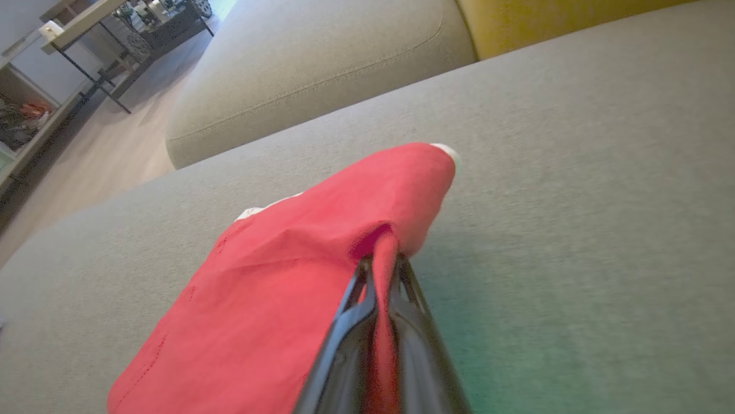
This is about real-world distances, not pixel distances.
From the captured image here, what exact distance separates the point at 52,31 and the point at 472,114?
2351mm

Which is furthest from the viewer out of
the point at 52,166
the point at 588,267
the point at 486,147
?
the point at 52,166

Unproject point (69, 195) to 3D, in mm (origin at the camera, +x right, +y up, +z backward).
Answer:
(-1474, 59, -1560)

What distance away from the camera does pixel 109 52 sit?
8.276 ft

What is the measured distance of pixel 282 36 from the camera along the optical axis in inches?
22.44

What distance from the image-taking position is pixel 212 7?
2.746 metres

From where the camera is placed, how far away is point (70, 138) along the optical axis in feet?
7.027

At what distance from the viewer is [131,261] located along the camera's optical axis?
298 millimetres

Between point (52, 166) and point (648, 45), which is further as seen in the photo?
point (52, 166)

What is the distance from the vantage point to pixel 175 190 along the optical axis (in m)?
0.354

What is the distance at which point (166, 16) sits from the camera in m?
2.440

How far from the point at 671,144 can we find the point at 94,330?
1.453ft

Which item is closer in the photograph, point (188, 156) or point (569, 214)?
point (569, 214)

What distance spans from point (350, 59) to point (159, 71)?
2326 mm

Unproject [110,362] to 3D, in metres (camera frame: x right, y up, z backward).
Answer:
(-0.196, -0.118, -0.228)

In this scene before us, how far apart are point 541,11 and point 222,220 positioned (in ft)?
1.357

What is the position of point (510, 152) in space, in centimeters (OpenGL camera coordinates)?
(9.6, 3.6, -21.0)

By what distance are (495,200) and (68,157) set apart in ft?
8.416

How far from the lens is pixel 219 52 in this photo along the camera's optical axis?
2.192 ft

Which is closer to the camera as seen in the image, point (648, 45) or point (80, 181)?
point (648, 45)

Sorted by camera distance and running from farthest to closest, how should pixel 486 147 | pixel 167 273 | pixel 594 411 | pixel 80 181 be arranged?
pixel 80 181 → pixel 167 273 → pixel 486 147 → pixel 594 411

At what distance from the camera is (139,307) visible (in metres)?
0.252

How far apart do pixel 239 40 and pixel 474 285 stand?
69.2 cm
